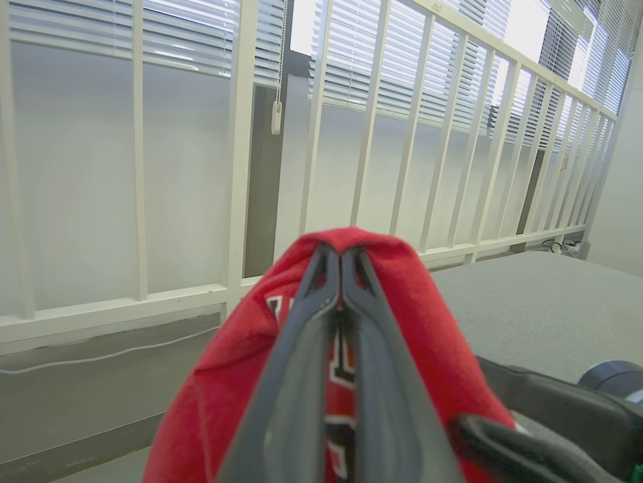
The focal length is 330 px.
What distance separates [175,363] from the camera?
789 millimetres

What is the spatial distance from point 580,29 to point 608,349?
1.969 metres

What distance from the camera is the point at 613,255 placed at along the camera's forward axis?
2.116 meters

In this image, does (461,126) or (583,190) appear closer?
(461,126)

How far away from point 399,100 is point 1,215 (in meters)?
1.092

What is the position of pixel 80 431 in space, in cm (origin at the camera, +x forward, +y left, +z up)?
(58.4, 43.4, -34.2)

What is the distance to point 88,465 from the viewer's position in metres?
0.588

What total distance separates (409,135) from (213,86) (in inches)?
24.17

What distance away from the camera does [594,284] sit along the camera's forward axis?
832 mm

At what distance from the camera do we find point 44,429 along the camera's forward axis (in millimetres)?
577

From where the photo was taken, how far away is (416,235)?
1.361 m

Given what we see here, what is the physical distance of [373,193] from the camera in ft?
3.892

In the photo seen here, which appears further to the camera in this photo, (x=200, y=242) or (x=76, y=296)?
(x=200, y=242)

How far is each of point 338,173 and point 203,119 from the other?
1.545 ft

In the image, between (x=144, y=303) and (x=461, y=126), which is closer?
(x=144, y=303)

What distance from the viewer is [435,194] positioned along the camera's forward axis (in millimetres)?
1237

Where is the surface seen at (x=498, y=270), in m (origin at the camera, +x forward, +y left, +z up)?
(0.838, -0.459, -0.074)

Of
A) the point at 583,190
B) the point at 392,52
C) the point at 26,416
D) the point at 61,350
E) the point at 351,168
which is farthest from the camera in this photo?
the point at 583,190

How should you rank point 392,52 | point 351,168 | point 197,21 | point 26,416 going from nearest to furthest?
point 26,416
point 197,21
point 392,52
point 351,168

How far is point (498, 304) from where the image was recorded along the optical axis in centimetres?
64.4

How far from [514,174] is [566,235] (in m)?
1.088

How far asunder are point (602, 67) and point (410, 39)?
1.857m

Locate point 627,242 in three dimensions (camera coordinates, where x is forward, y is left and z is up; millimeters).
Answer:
(2051, -2017, -9)
